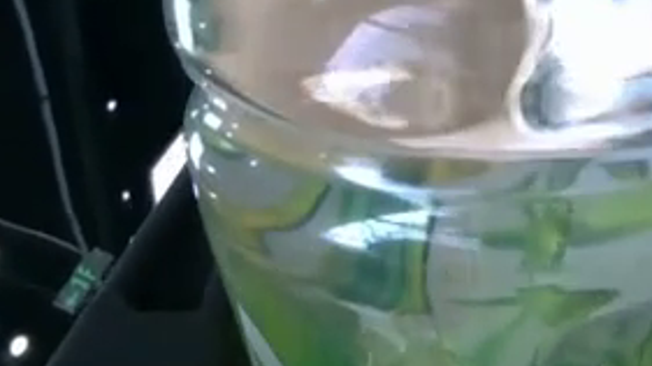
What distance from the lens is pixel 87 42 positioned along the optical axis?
3.349 metres

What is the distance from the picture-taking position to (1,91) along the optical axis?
122.37 inches

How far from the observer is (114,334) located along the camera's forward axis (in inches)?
3.31

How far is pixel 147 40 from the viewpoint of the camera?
143.31 inches
